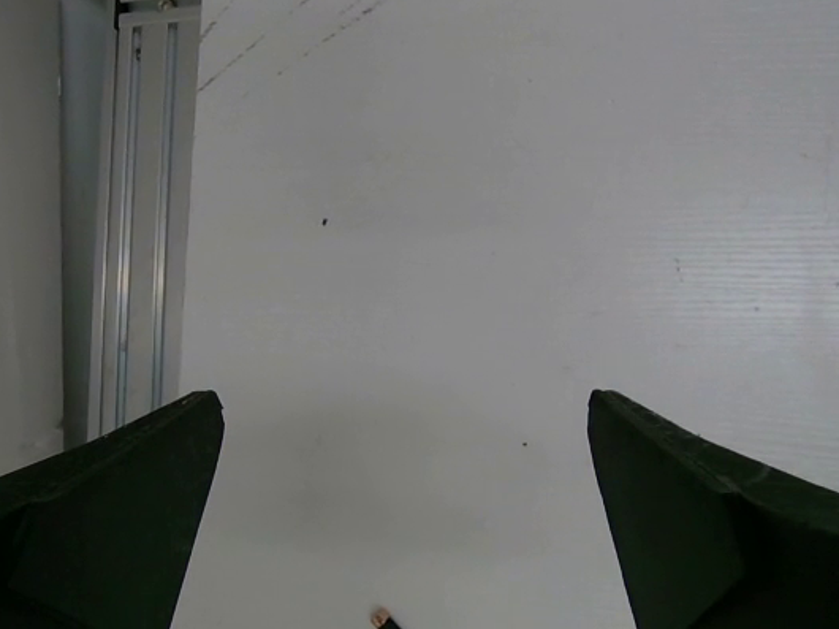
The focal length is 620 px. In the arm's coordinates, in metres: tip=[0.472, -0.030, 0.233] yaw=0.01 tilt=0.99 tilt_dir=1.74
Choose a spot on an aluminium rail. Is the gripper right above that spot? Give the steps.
Aluminium rail: at (143, 186)
Spot straight below the gripper: (501, 393)
Error right in the image ~ -0.249 m
Error up in the image ~ 0.145 m
Image right, in the arm's axes = (cos(yaw), sin(yaw)) = (cos(0.01), sin(0.01)) = (1.000, 0.010)
Image up, in the arm's axes = (-sin(yaw), cos(yaw)) = (-0.010, 1.000)
Move = error right * image right + error up * image up = -0.249 * (1.000, 0.010) + 0.145 * (-0.010, 1.000) = (-0.250, 0.143) m
Goal = tip + move = (0.472, -0.030) + (-0.250, 0.143) = (0.222, 0.113) m
Length of the move = sqrt((-0.250)**2 + 0.143**2) = 0.288 m
Lined up (within 0.02 m)? 0.288 >= 0.02, so no
